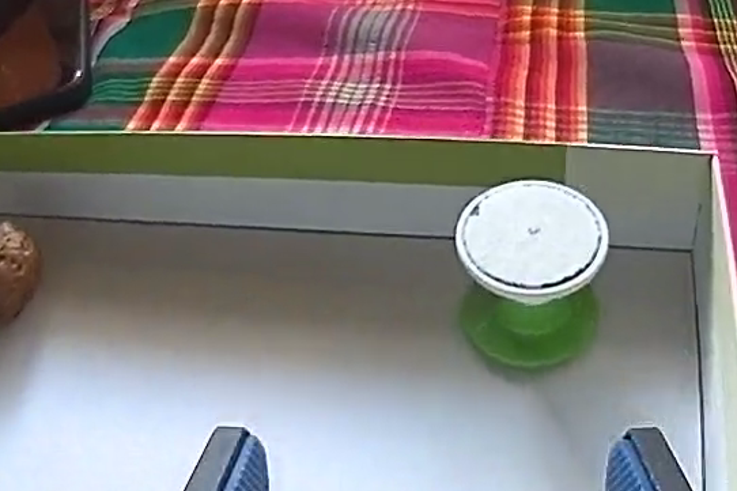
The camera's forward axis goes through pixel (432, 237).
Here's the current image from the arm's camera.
Input: What is the camera-relative position of the green-and-white spool, in mm, with the axes x right, y forward, z up?
Output: [22, 183, 0]
Input: x, y, z in mm of the walnut relative to the camera (x right, y forward, z up)?
Output: [-116, 206, -8]
